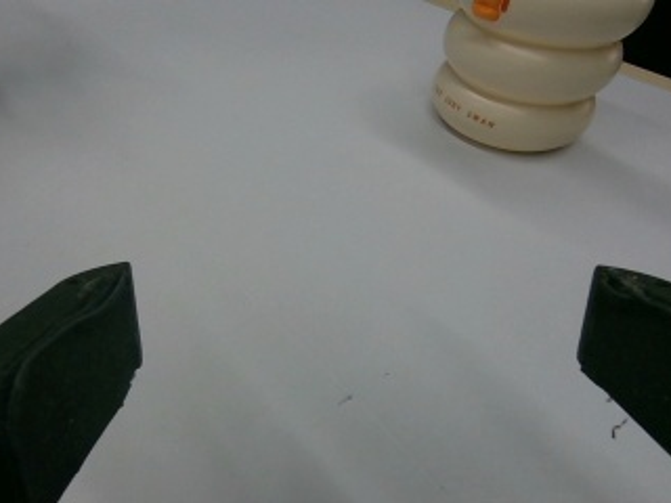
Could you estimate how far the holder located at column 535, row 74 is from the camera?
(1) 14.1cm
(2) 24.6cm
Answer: (2)
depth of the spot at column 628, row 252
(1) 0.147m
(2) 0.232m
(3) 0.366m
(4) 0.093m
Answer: (2)
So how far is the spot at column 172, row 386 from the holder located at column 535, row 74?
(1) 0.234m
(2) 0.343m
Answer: (1)
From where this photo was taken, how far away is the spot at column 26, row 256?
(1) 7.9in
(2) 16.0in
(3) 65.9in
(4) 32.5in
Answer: (1)
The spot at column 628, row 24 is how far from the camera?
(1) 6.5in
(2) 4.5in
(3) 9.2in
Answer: (3)
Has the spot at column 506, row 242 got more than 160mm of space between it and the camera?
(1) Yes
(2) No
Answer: (1)
